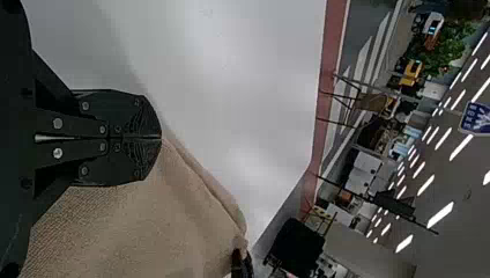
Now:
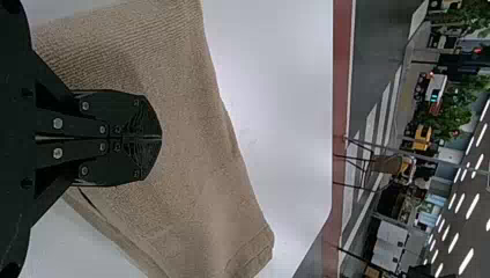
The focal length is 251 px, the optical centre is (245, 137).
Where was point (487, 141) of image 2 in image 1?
[472, 76]
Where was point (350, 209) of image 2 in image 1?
[332, 141]
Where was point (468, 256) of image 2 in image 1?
[429, 181]
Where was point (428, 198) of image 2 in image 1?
[405, 131]
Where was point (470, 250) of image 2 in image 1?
[432, 176]
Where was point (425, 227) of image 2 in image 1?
[398, 156]
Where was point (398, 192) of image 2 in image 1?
[379, 125]
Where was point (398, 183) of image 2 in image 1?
[380, 117]
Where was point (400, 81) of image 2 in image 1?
[400, 10]
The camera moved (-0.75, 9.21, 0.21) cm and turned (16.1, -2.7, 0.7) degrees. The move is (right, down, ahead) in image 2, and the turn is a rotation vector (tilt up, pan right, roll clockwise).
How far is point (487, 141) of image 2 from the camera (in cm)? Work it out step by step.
In image 1: (472, 76)
Lens distortion: small
Without the rotation = (472, 76) rotated by (-16.1, 2.7, -0.7) degrees = (487, 144)
Disparity in y = 144 - 141 = 3 px, too small to triangulate
Depth by eye ≈ 743.2 cm
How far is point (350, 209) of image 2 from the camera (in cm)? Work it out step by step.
In image 1: (332, 141)
Lens distortion: small
Without the rotation = (332, 141) rotated by (-16.1, 2.7, -0.7) degrees = (350, 213)
Disparity in y = 213 - 209 = 4 px, too small to triangulate
Depth by eye ≈ 501.8 cm
